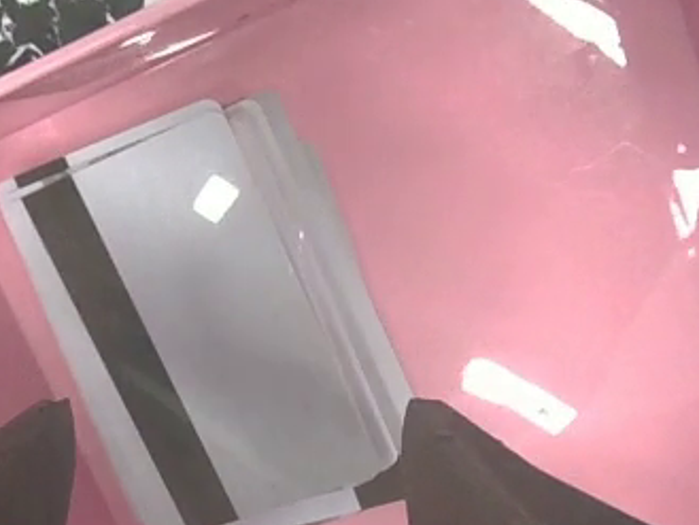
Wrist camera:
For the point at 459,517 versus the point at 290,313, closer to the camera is the point at 459,517.
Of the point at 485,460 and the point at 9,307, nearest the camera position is the point at 485,460.
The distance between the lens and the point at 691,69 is 0.19 meters.
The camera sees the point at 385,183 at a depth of 0.20 meters.
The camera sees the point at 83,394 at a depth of 0.20 meters.
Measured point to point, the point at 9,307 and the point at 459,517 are 0.14 meters apart.
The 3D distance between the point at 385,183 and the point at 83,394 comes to 0.08 meters.
